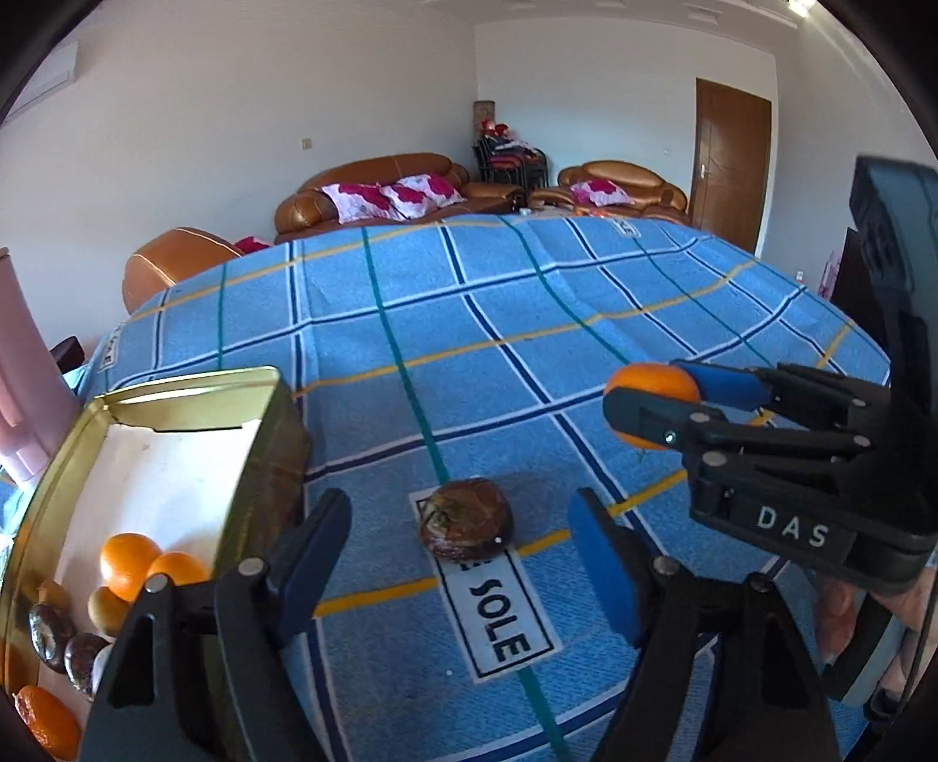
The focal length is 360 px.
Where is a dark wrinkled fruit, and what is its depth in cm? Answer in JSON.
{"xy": [466, 519], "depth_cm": 13.8}
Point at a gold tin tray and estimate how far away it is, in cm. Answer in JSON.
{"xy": [176, 387], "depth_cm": 17.4}
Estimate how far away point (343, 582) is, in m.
0.14
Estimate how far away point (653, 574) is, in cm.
6.3
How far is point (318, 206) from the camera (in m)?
2.01
